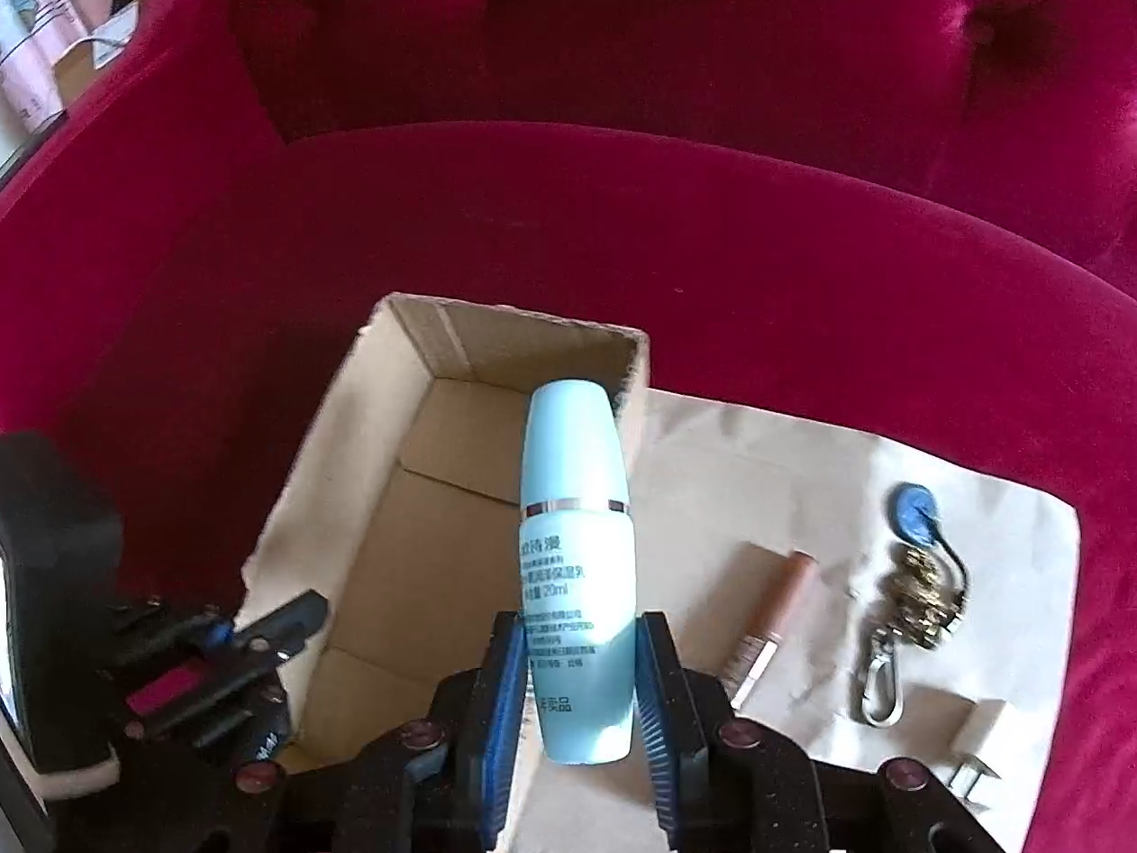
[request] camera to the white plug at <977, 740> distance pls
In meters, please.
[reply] Approx. 0.189 meters.
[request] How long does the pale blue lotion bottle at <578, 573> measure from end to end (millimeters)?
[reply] Approx. 92 millimeters.
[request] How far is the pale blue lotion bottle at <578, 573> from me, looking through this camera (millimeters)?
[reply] Approx. 116 millimeters.
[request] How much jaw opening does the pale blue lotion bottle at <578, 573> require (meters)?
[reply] Approx. 0.026 meters.
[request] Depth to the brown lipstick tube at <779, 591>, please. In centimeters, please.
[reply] Approx. 22.8 centimeters.
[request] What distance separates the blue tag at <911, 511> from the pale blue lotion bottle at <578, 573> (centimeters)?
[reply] Approx. 19.9 centimeters.
